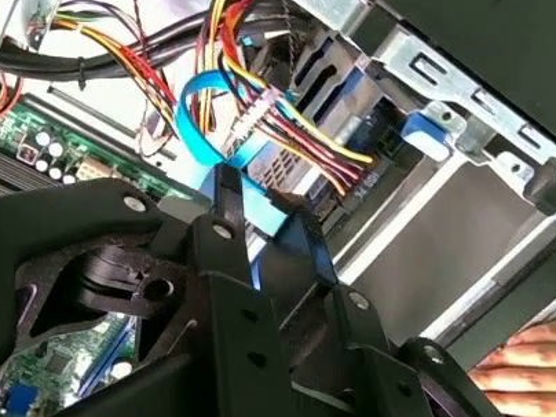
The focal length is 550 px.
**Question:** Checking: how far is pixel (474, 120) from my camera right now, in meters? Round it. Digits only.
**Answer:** 0.20

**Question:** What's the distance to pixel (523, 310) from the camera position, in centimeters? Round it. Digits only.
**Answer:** 22

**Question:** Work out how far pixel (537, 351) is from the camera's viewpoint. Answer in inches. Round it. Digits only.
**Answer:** 17

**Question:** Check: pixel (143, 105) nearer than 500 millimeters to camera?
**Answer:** Yep.

